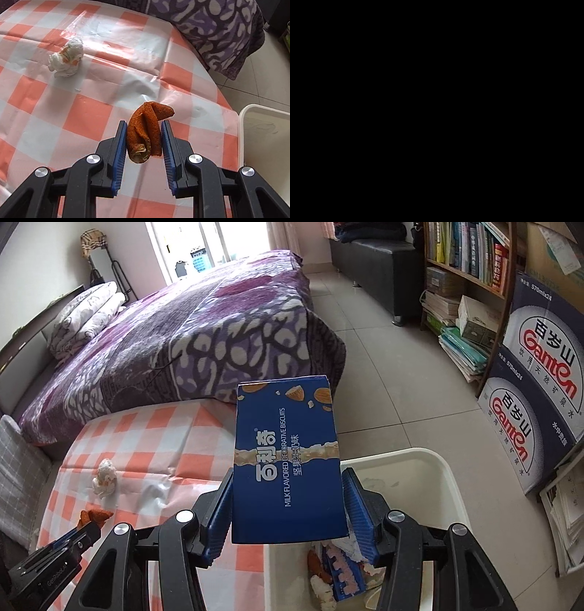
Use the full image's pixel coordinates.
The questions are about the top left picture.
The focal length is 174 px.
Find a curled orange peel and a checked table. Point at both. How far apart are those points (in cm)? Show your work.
Curled orange peel: at (148, 128), depth ≈ 10.6 cm
Checked table: at (8, 95), depth ≈ 21.7 cm
Difference across the image ≈ 22.5 cm
Depth difference = 21.7 - 10.6 = 11.1 cm
Distance = √(difference across the image² + depth difference²) = √(22.5² + 11.1²) = 25.1 cm
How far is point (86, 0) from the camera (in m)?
0.375
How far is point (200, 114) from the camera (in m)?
0.247
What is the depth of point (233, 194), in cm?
6.1
